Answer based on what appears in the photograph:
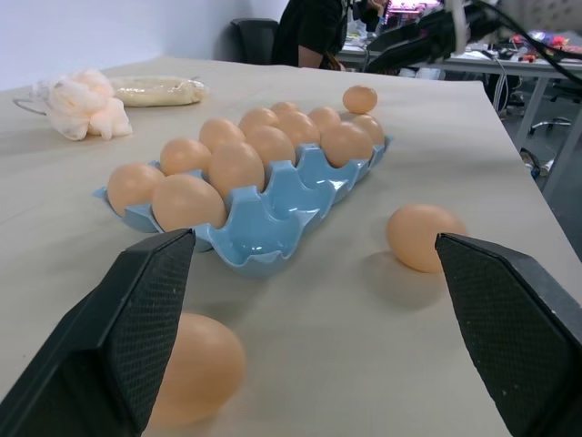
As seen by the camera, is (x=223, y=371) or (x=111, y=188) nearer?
(x=223, y=371)

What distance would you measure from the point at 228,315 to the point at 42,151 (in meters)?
0.321

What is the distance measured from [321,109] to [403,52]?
0.132m

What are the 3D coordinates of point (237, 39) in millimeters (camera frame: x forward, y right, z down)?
(1141, -168, -580)

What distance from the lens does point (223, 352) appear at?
4.92 inches

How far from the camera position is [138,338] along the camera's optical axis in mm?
67

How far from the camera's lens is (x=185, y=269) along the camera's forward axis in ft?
0.319

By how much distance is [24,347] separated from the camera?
6.22 inches

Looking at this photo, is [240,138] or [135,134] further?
[135,134]

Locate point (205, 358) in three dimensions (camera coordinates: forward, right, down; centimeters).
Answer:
(12.0, -2.8, 4.7)

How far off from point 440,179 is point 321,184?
0.136m

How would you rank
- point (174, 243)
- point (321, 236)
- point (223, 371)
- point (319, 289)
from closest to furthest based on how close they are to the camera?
point (174, 243)
point (223, 371)
point (319, 289)
point (321, 236)

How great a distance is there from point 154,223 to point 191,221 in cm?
2.5

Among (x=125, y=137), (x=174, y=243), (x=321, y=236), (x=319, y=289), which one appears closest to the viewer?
(x=174, y=243)

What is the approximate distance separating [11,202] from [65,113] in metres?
0.128

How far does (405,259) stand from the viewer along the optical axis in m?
0.212

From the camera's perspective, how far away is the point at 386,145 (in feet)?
1.078

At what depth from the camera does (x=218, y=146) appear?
0.253 metres

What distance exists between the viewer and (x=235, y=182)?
0.234m

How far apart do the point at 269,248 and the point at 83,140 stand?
0.310 meters

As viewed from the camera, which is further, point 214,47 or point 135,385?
point 214,47

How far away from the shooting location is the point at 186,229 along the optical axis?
0.102 m

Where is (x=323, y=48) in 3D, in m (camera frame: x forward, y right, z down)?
(1.024, 0.097, -0.493)
